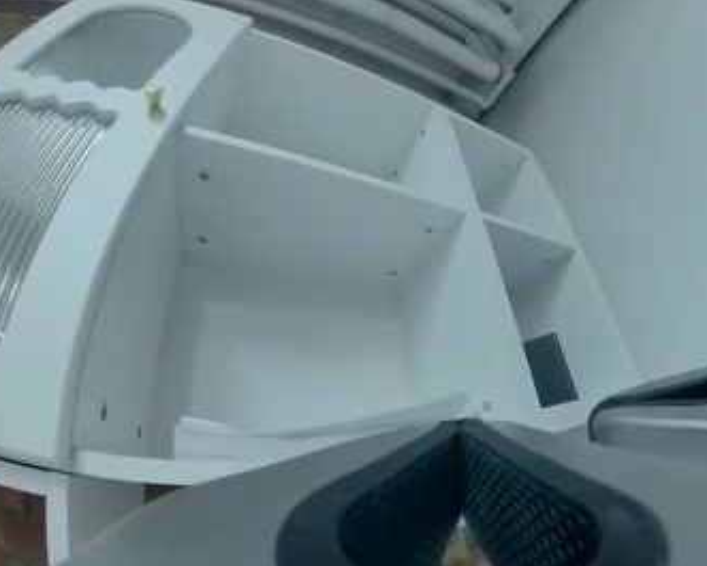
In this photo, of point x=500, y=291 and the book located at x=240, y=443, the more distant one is point x=500, y=291.
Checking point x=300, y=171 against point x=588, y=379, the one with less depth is point x=300, y=171.
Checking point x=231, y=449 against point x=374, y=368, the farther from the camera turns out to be point x=374, y=368.
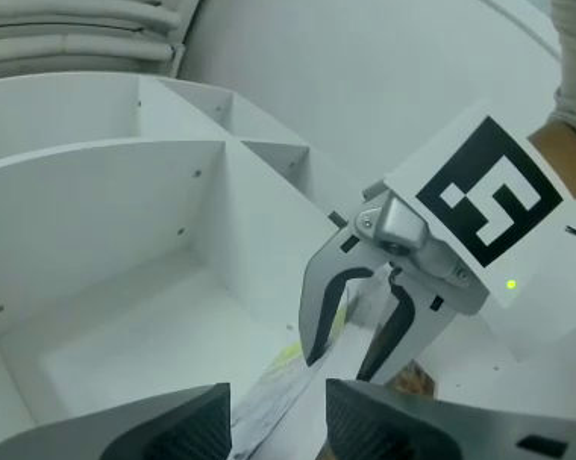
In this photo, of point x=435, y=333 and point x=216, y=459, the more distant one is point x=435, y=333.
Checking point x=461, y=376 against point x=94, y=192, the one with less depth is point x=94, y=192.
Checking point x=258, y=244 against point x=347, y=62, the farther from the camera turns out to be point x=347, y=62.
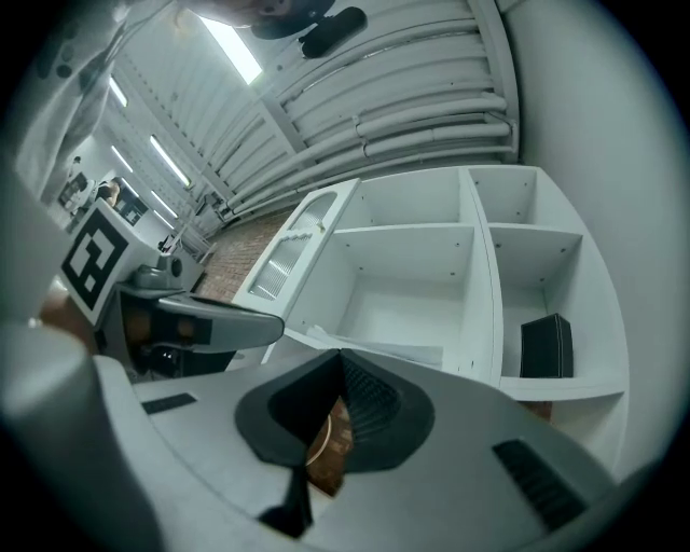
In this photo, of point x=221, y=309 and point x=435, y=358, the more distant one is point x=435, y=358.
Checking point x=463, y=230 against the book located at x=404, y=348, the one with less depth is the book located at x=404, y=348.
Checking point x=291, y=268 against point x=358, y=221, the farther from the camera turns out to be point x=358, y=221.
